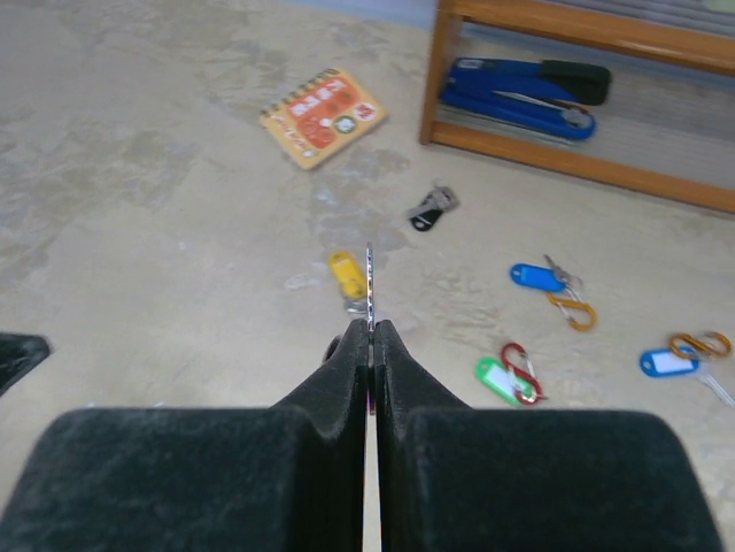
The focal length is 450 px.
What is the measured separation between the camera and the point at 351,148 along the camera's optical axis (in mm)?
449

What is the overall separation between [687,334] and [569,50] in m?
0.32

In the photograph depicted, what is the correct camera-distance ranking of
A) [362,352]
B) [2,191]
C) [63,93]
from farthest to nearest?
[63,93]
[2,191]
[362,352]

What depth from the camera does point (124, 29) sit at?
50.8cm

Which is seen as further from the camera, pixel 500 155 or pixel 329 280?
pixel 500 155

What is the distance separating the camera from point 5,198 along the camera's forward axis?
1.401ft

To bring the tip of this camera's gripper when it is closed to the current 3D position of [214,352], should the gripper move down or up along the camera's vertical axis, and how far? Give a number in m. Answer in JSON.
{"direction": "down", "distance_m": 0.043}

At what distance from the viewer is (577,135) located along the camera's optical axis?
43.5 cm

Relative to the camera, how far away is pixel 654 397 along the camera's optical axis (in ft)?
1.19

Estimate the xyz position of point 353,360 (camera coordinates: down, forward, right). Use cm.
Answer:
(1.8, 10.6, -0.5)

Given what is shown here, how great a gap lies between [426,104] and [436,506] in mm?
397

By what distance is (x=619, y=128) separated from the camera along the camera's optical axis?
17.86 inches

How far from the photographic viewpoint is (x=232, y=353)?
37.4cm

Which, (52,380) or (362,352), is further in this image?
(52,380)

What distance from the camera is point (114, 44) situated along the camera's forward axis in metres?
0.50

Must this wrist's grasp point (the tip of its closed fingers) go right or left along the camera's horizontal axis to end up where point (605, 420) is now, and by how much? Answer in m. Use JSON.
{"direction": "right", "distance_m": 0.018}

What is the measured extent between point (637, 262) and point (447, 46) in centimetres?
25.2

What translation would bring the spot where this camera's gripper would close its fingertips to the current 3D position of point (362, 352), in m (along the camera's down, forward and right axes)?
(0.002, -0.037, -0.002)

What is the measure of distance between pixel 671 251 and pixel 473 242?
0.596 feet

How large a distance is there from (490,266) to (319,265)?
153mm

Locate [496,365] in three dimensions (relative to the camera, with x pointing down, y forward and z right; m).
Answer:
(0.068, 0.368, 0.099)

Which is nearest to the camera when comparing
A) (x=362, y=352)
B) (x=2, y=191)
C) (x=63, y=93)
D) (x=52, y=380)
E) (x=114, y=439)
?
(x=114, y=439)

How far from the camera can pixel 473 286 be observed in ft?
1.30

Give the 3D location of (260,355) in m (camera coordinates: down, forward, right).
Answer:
(0.061, 0.374, -0.095)

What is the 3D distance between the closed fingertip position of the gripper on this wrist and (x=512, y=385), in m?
0.25

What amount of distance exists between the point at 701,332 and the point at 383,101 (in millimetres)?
367

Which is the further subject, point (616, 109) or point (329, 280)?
point (616, 109)
